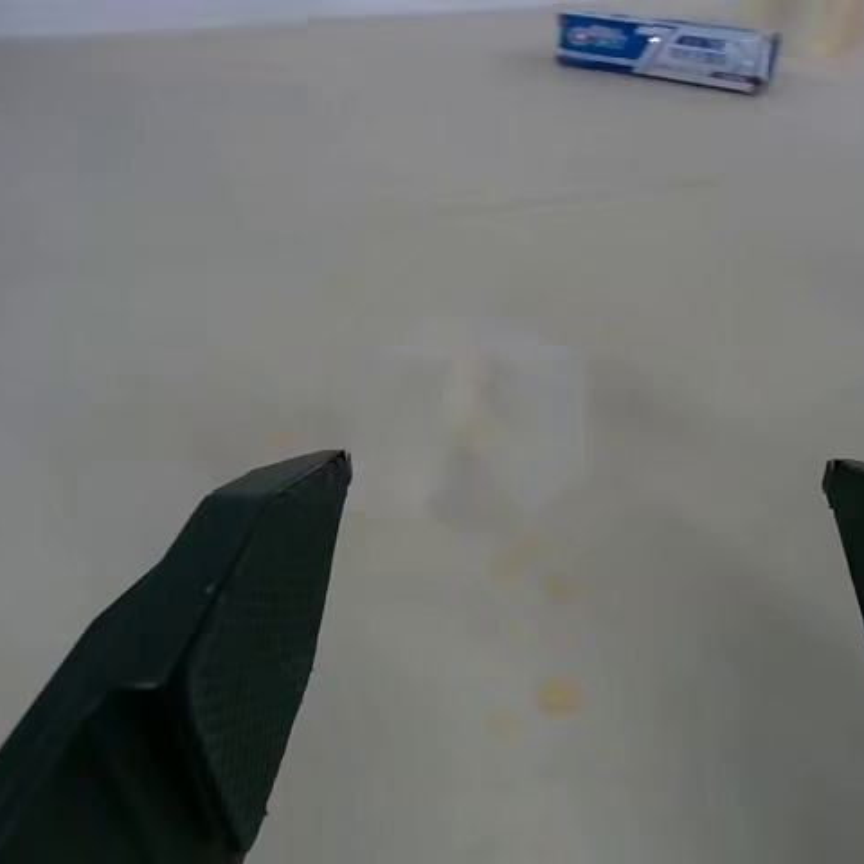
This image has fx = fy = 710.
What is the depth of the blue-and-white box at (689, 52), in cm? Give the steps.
True size ≈ 13.3 cm
Edge pixels: (558, 32), (775, 65)
Apparent size = √((775 − 558)² + (65 − 32)²) = 219 px
Distance = focal length × true size / apparent size = 710 × 13.3 / 219 = 43.1 cm
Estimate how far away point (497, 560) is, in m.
0.147
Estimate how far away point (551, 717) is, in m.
0.121
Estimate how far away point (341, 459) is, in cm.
10.0
